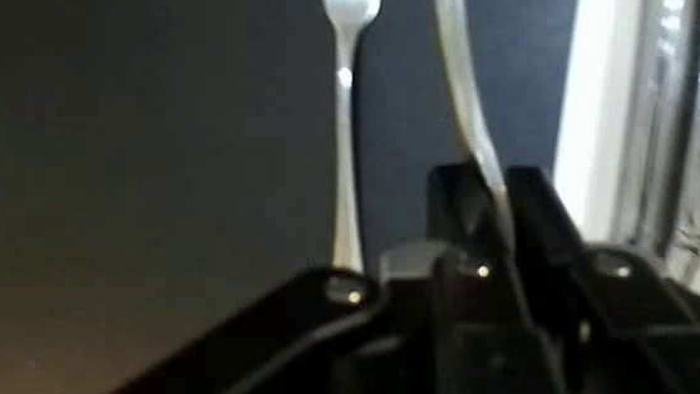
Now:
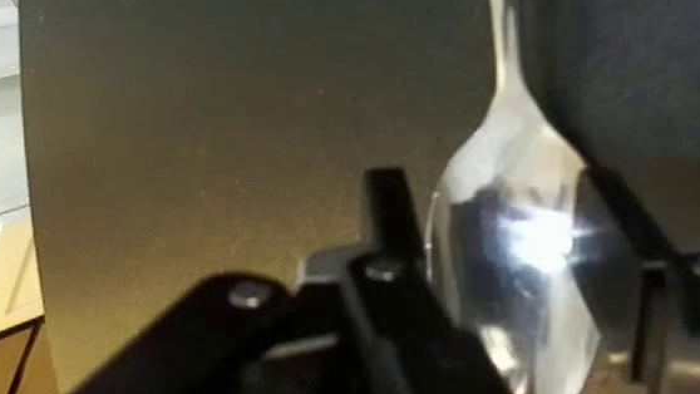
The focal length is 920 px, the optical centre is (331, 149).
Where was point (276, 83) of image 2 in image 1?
[66, 221]
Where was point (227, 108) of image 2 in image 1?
[25, 236]
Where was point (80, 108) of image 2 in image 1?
out of view
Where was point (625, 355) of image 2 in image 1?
on the gripper
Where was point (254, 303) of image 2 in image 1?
on the gripper
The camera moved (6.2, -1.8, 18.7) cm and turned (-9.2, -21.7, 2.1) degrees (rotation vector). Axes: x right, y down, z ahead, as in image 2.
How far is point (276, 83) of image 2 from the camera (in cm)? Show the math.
In image 1: (66, 221)
Lens distortion: small
With the camera's turn undone = (66, 221) rotated by (9.2, 21.7, -2.1) degrees = (422, 74)
Parallax in x = 422 - 276 = 146 px
Pixels from centre = 422 - 331 = 91 px
Depth = (focal length * move right - pixels from centre * move ahead) / parallax = (920 * 6.2 - 91 * 18.7) / 146 = (5704 - 1701.7) / 146 = 4002.3 / 146 = 27.4 cm
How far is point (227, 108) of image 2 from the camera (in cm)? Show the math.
In image 1: (25, 236)
Lens distortion: small
With the camera's turn undone = (25, 236) rotated by (9.2, 21.7, -2.1) degrees = (386, 90)
Parallax in x = 386 - 227 = 159 px
Pixels from centre = 386 - 331 = 55 px
Depth = (focal length * move right - pixels from centre * move ahead) / parallax = (920 * 6.2 - 55 * 18.7) / 159 = (5704 - 1028.5) / 159 = 4675.5 / 159 = 29.4 cm
